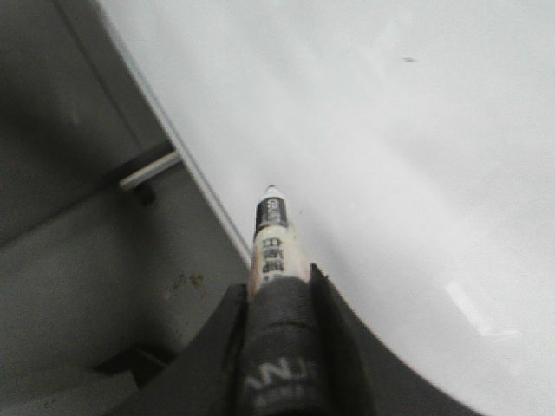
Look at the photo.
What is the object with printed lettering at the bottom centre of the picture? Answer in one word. Marker
What's the additional depth of the point at column 163, row 257 compared with the point at column 326, row 342? 1121 mm
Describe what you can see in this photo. A marker with a white and black body and printed lettering points up from the bottom of the view, with dark gripper parts around its lower end. Behind it is a smooth, pale white surface with a straight edge running diagonally. To the left of that edge is a darker grey area with a short bar and some small dark items.
Is the point at column 467, row 245 more than 510 mm from where the picture was taken? Answer yes or no. no
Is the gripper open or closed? Closed around an object
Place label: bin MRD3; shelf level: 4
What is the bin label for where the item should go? The item should go in bin MRD3.
Does the camera see the point at column 518, row 250 at a greater distance than the marker at column 273, row 235? Answer yes or no. yes
